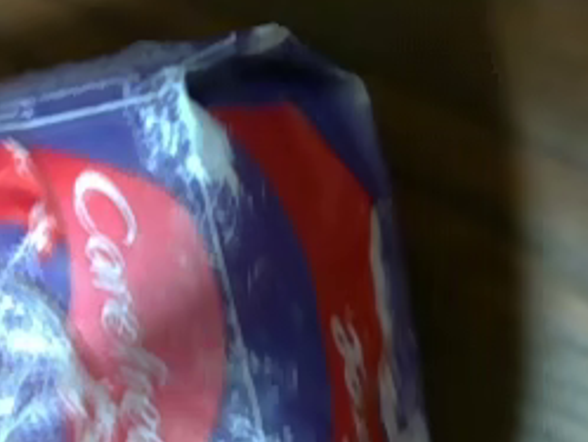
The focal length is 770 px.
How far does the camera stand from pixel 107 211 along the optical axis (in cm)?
9.6

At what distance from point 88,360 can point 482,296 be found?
0.227ft

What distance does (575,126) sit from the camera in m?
0.12

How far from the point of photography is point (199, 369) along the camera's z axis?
95 mm

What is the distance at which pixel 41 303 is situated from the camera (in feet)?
0.34

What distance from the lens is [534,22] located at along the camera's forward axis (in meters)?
0.12

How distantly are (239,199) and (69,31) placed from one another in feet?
0.29

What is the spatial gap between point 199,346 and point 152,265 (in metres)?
0.01

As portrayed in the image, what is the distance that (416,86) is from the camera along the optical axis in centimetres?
13.2

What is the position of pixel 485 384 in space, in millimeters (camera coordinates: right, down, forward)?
(34, 29, 138)

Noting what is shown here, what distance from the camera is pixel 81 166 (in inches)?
3.77

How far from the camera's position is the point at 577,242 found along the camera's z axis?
0.415ft

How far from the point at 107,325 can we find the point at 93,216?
0.01 m

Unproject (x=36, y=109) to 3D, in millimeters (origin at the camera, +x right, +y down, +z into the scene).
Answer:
(-34, -14, 99)

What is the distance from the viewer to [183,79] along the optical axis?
0.09 m

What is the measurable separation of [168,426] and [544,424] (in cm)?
7.1

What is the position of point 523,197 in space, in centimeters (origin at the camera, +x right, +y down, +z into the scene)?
(3.7, -0.4, 12.9)

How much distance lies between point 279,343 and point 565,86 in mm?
62
